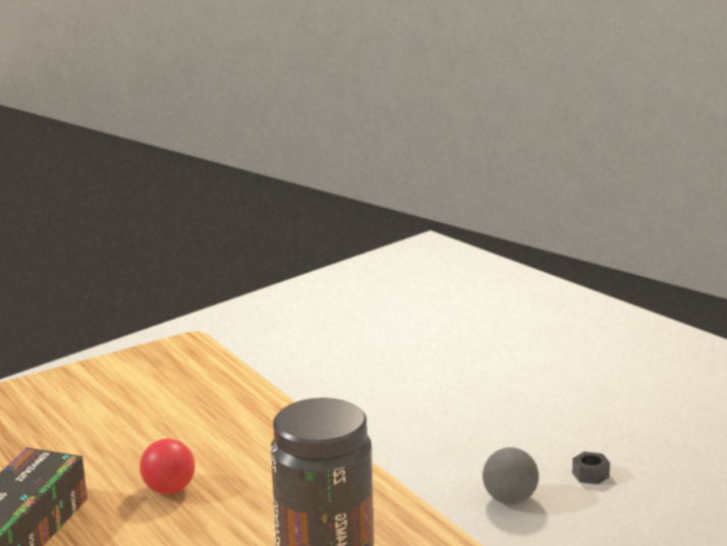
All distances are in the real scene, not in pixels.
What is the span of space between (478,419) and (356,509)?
0.298 m

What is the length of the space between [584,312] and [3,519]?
63.1cm

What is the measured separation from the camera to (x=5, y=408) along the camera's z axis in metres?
1.240

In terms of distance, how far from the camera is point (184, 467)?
1085mm

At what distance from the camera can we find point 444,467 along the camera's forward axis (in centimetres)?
113.1

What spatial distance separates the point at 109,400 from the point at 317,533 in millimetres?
385

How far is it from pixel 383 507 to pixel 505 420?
17.0cm

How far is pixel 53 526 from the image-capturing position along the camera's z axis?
105.1cm

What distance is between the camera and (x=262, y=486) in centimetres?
111.0

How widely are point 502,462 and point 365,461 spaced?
0.570 feet

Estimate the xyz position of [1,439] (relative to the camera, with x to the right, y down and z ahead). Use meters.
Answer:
(-0.302, 0.139, 1.190)

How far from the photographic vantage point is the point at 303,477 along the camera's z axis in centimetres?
90.7

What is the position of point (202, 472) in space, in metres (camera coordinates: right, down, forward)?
(-0.128, 0.158, 1.133)

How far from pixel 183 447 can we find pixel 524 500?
26.3cm

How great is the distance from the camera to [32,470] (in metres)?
1.064

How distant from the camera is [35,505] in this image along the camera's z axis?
102.2 centimetres

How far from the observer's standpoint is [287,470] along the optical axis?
2.990 ft

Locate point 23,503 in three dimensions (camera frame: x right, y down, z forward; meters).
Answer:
(-0.243, 0.165, 1.021)
